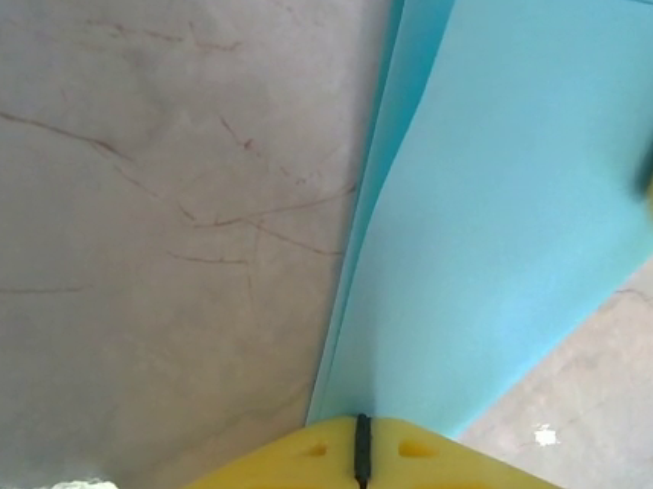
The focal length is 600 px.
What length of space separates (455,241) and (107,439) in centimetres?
5.2

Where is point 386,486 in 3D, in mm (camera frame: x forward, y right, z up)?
(70, 7, -28)

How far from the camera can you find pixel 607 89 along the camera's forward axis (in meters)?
0.08

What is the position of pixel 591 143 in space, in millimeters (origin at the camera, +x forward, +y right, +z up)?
(85, 39, 15)

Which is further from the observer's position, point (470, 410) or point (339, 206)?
point (470, 410)

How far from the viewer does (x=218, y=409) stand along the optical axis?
0.268 ft

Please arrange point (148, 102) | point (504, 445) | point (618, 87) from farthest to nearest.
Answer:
point (504, 445) → point (618, 87) → point (148, 102)

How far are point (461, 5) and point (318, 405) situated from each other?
58mm

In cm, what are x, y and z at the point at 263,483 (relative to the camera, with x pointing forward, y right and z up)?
(7.2, -0.7, -2.8)

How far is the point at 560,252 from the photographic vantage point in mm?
92

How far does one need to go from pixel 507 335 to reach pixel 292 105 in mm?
54

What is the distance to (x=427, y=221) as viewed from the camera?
0.263ft

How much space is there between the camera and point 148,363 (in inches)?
2.94

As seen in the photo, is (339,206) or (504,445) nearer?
(339,206)

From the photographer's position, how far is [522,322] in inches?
3.79

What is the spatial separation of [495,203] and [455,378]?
0.100ft

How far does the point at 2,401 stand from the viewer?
0.229ft

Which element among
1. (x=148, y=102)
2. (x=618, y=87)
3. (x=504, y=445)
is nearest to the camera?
(x=148, y=102)

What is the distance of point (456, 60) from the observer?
71mm

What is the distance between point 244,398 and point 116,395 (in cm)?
1.7

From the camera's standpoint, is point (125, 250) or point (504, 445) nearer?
point (125, 250)

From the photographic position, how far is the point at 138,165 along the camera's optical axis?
6.3cm

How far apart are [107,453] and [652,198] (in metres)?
0.09
